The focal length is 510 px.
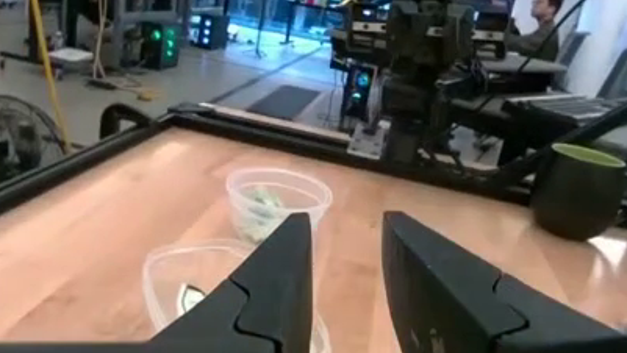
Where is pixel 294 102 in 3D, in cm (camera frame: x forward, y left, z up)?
(466.2, 17.9, 69.3)

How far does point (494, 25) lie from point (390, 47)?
0.128 metres

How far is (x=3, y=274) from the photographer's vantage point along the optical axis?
382mm

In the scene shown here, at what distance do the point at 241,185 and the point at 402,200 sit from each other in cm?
24.6

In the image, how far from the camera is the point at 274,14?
5.428 metres

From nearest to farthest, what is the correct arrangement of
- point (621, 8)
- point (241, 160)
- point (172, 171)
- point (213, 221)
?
1. point (213, 221)
2. point (172, 171)
3. point (241, 160)
4. point (621, 8)

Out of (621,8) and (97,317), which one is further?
(621,8)

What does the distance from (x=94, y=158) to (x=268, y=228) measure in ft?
0.865

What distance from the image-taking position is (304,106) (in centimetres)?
453.3

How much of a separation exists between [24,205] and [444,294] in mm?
506

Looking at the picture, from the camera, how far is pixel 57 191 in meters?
0.521

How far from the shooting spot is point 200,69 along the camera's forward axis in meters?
5.216

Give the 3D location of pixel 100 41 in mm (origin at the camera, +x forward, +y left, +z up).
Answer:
(4407, 1918, 1218)

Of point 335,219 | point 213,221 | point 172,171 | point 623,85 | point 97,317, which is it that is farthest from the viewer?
point 623,85

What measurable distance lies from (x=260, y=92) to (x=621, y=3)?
11.025 ft

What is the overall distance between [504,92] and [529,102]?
26.7 centimetres

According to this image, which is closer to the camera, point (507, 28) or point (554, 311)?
point (554, 311)

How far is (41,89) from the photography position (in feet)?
12.229

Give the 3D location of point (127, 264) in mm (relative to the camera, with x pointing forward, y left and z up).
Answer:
(423, 156, -73)

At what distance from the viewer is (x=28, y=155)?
5.428ft

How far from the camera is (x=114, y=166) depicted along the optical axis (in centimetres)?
60.9

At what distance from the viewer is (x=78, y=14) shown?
454.8 centimetres

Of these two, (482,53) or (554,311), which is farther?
(482,53)
